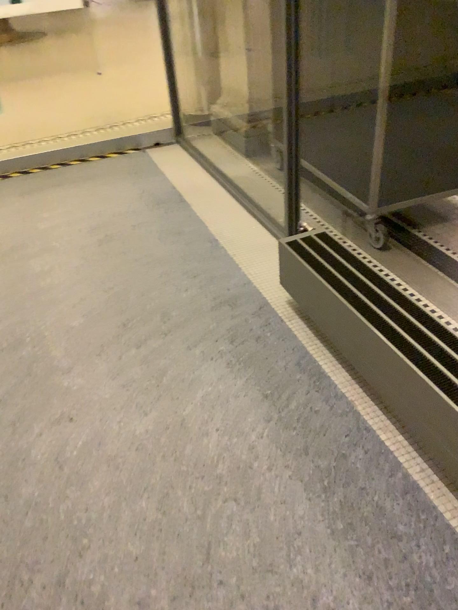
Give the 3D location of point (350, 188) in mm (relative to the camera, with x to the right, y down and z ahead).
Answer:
(613, -551, 2523)

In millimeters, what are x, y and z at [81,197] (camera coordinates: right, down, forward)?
(-939, -644, 3229)

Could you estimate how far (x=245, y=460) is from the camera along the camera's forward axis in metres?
1.48

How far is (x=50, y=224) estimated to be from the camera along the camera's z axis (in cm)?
294

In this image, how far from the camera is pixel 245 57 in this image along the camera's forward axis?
3381 mm

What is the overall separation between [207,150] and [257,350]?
2.30 meters

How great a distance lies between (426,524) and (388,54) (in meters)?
1.69

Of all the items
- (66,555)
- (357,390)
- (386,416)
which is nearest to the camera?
(66,555)

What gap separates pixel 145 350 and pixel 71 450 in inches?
19.2

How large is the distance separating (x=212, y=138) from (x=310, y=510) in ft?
10.7

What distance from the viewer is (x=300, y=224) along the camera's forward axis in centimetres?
255

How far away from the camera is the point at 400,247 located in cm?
249

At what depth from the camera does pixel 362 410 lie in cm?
160

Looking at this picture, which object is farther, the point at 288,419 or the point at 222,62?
the point at 222,62

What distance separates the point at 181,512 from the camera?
4.48 feet

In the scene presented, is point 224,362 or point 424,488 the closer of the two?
point 424,488

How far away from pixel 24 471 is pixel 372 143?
6.05 ft

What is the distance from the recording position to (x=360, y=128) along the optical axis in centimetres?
226

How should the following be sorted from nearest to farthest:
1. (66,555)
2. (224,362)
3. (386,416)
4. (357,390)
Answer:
(66,555), (386,416), (357,390), (224,362)

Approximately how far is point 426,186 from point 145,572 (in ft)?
6.60

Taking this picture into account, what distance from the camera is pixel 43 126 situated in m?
4.70

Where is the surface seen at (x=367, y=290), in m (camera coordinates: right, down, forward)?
(0.44, -0.02, 1.61)

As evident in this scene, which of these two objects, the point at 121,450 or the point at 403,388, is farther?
the point at 121,450
